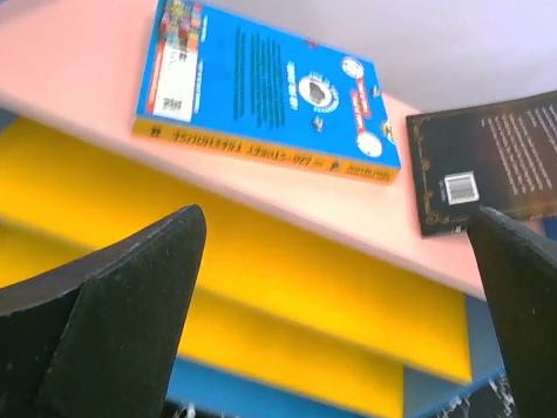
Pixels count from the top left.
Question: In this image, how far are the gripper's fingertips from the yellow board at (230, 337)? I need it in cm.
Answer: 41.7 cm

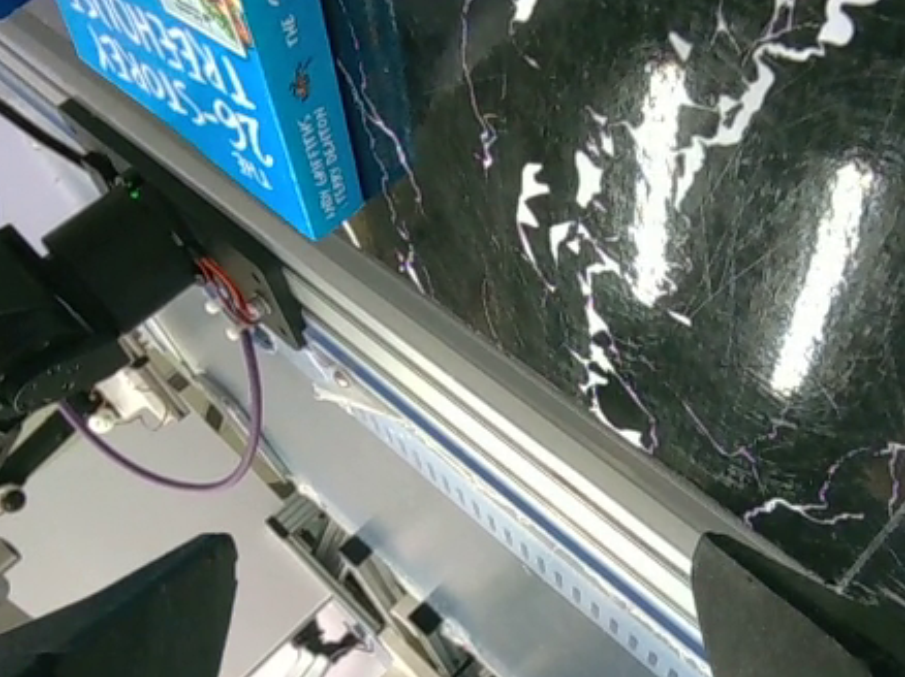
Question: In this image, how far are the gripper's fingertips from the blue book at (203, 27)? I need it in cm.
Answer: 14.7 cm

